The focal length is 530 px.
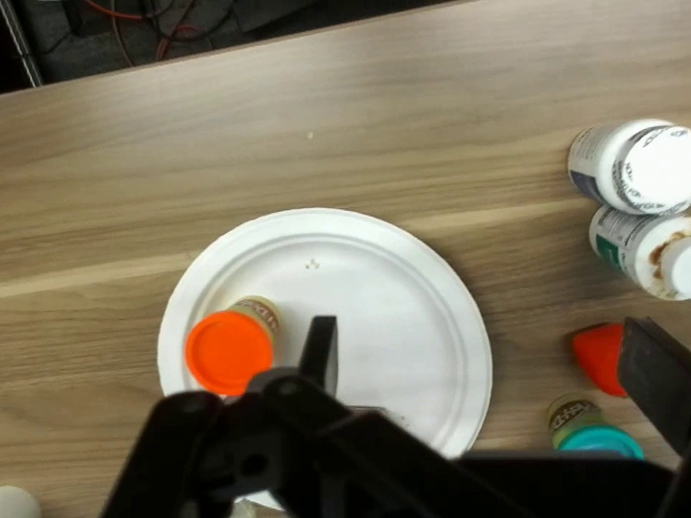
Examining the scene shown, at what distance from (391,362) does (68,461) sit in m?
0.263

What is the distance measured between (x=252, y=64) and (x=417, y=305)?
18.2 centimetres

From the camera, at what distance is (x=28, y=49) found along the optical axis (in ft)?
4.568

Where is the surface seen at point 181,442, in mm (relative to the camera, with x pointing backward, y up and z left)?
(-98, -33, 30)

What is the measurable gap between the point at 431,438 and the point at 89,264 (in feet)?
0.860

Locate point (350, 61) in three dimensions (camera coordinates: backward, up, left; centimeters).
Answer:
(-31.6, 11.8, -0.4)

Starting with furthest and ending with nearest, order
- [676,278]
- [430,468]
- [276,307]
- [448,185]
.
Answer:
[276,307], [448,185], [676,278], [430,468]

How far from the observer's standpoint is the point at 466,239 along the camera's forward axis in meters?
0.331

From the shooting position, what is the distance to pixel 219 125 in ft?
1.107

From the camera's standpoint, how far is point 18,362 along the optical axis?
1.315ft

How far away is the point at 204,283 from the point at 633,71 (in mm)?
286

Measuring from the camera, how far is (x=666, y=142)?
0.224m

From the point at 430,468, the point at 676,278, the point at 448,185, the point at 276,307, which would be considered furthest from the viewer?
the point at 276,307

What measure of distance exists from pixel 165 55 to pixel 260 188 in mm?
1245

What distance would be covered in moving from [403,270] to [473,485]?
0.835 ft

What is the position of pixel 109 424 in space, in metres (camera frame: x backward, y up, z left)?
(-0.403, -0.123, 0.174)

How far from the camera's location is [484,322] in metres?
0.342

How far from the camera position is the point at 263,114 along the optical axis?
332 mm

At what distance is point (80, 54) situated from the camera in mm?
1449

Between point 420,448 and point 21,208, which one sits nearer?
point 420,448

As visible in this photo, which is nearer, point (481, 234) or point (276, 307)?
point (481, 234)

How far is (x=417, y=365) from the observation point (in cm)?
35.4

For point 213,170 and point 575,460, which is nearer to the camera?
point 575,460
